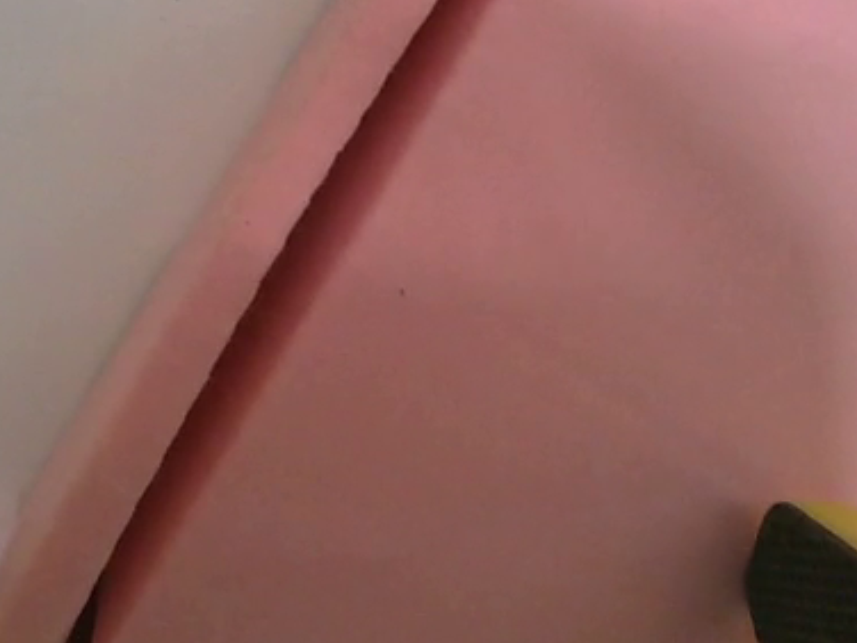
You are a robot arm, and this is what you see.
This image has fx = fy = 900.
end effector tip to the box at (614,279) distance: 4 centimetres.
